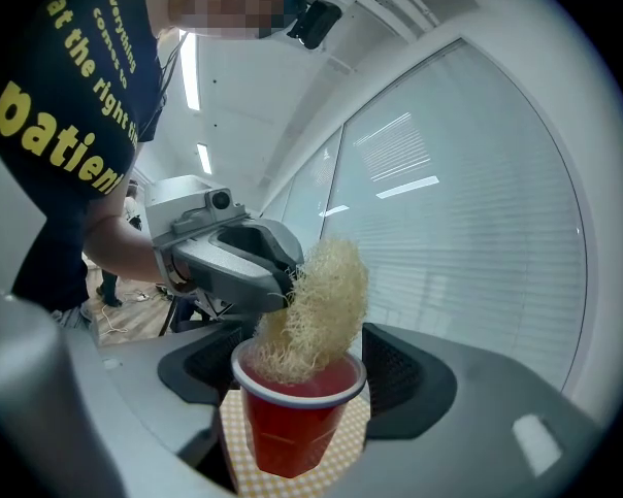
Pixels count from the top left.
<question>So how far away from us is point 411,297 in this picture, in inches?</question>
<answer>About 17.5 inches from the camera.</answer>
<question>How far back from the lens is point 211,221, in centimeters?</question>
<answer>The camera is 12.5 centimeters from point 211,221.</answer>
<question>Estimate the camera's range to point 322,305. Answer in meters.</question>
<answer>0.069 meters from the camera.</answer>
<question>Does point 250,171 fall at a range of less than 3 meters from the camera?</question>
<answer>No</answer>
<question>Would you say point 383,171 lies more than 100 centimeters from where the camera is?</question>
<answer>No</answer>
